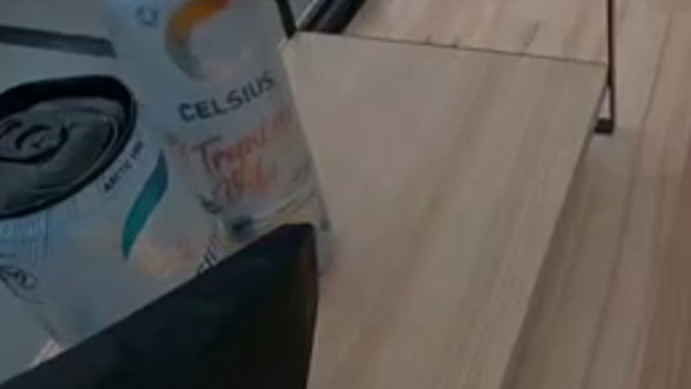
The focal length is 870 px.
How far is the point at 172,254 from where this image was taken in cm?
26.3

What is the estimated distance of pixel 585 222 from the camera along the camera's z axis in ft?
1.450

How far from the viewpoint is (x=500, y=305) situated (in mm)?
363

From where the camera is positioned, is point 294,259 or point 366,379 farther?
point 366,379

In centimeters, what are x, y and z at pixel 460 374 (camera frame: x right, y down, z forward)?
(4.6, 7.1, 34.4)

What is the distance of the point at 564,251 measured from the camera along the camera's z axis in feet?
1.415

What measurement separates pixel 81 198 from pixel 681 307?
0.278 meters

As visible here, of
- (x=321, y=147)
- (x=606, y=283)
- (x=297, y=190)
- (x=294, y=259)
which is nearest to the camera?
(x=294, y=259)

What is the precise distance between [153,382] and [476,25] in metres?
0.542

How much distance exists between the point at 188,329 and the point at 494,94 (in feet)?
1.300

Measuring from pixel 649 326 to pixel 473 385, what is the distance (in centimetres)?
10.3

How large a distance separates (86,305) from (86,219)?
0.030 metres

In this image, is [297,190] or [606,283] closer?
[297,190]

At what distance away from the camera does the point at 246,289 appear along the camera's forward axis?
0.087 meters

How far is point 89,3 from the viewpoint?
2538mm

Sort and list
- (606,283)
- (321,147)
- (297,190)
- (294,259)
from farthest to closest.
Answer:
(321,147), (606,283), (297,190), (294,259)

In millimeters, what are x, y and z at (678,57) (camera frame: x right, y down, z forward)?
(210, -86, 516)

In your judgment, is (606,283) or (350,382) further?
(606,283)

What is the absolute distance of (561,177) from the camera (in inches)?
15.95

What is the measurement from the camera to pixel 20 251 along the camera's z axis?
0.241 meters

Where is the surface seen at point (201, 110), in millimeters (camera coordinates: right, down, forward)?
(-49, -30, 314)

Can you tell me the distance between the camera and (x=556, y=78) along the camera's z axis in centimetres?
45.5

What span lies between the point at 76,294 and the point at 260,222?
109 millimetres
